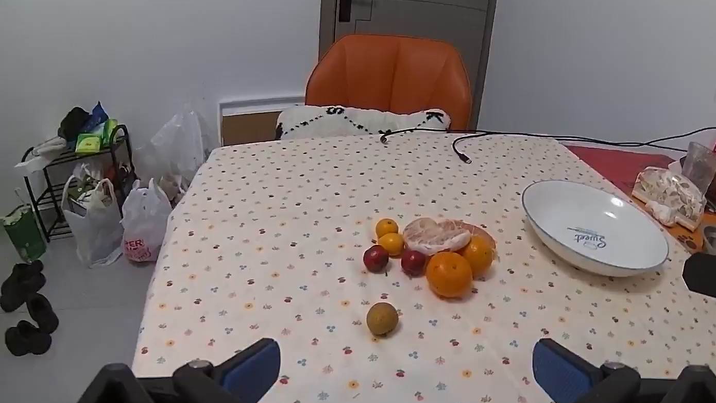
Query: To get the white plate at x=596, y=231 to the small round brown fruit at x=381, y=317, which way does it have to go in the frame: down or up?
Result: down
Query: depth check: moving the white plate at x=596, y=231 to the small round brown fruit at x=381, y=317, does it go closer to the camera or farther from it?
Result: closer
Query: Relative position in the image: is the white plate at x=596, y=231 right or left of the small round brown fruit at x=381, y=317?
Result: right
Query: Is the small round brown fruit at x=381, y=317 too wide for the fingers, given they open to 0.04 meters?
Result: no
